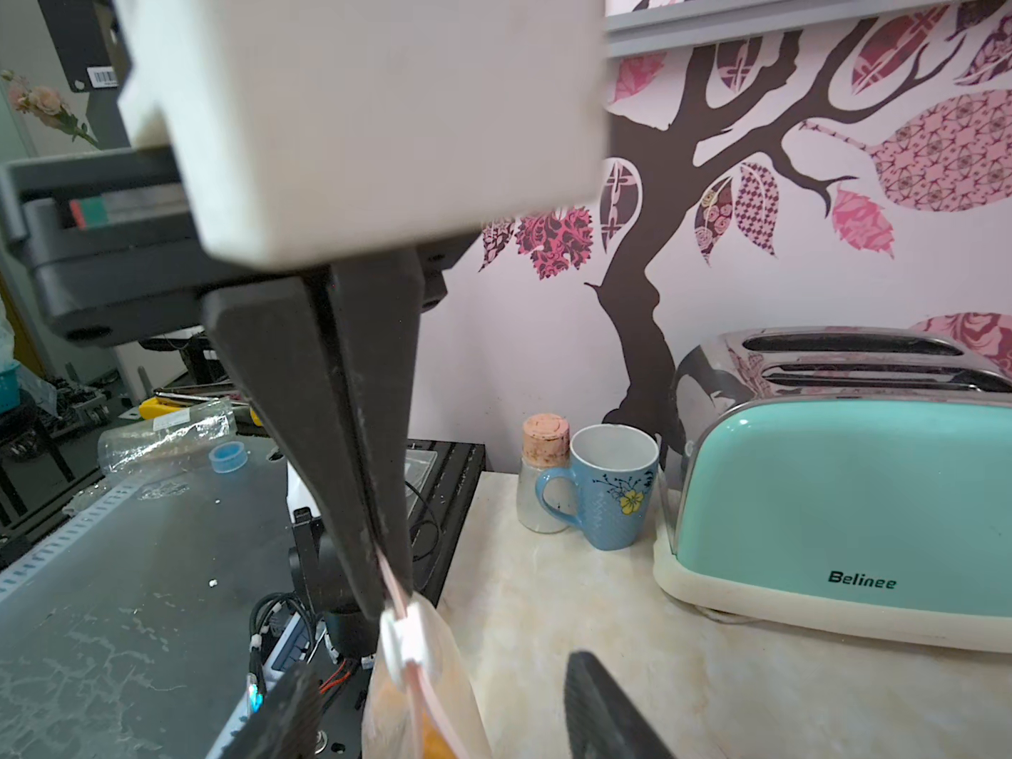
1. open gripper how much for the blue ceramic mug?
9 cm
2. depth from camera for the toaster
34 cm
